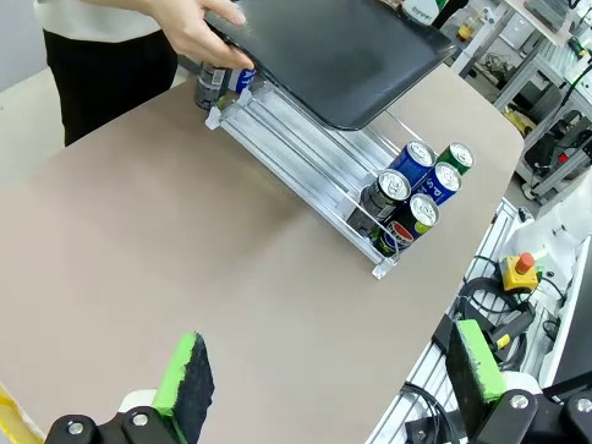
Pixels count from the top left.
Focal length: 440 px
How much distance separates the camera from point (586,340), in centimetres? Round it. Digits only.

88

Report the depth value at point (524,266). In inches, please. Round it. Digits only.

36

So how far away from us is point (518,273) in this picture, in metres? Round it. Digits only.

0.92

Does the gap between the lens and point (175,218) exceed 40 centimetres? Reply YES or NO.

YES

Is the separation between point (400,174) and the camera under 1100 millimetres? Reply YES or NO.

YES

